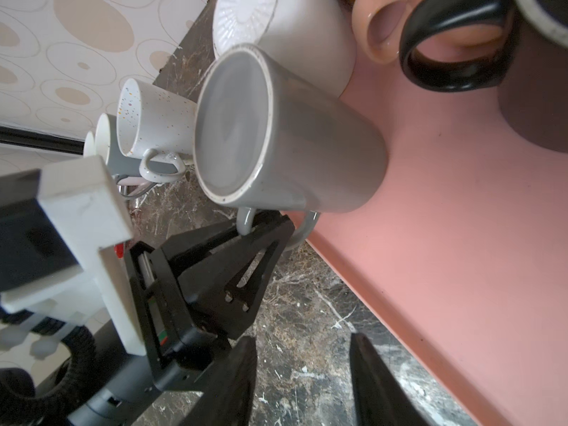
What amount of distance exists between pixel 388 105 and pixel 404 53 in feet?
0.255

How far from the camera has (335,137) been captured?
0.131 metres

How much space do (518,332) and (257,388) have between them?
0.858 feet

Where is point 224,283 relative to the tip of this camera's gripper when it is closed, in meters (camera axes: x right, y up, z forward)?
(-0.042, 0.010, 0.054)

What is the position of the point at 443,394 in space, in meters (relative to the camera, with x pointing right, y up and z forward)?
(0.109, -0.116, 0.155)

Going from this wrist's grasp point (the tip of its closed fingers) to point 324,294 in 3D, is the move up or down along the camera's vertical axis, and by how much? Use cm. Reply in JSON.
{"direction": "down", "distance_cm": 2.2}

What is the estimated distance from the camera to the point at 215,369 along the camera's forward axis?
13.8 cm

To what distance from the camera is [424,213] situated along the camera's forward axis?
16.1cm

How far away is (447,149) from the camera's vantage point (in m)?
0.152

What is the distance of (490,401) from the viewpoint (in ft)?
0.445

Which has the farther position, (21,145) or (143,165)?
(21,145)

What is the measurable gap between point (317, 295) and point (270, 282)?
6.4cm

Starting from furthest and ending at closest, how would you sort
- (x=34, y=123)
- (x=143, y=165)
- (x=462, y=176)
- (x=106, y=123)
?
(x=34, y=123) → (x=106, y=123) → (x=143, y=165) → (x=462, y=176)

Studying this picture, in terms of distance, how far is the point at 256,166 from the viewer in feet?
0.363

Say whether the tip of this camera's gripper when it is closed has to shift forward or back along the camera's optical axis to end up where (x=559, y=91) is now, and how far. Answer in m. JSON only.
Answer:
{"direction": "back", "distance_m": 0.024}

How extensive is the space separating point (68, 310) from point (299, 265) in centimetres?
16.9

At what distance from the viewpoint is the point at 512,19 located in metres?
0.070

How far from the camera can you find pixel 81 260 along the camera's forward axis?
100 millimetres

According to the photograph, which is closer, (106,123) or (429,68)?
(429,68)

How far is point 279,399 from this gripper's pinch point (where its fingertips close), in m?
0.216

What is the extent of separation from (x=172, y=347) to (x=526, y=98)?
19.2cm

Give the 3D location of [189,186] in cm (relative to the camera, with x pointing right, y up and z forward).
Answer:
(-15.1, 4.1, 40.2)

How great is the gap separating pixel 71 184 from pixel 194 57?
0.388 meters

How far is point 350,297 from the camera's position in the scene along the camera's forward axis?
20.3 centimetres

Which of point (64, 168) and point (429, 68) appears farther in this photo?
point (429, 68)

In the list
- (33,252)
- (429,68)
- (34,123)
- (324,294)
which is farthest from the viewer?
(34,123)

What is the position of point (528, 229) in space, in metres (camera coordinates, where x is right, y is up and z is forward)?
(0.139, -0.009, 0.124)
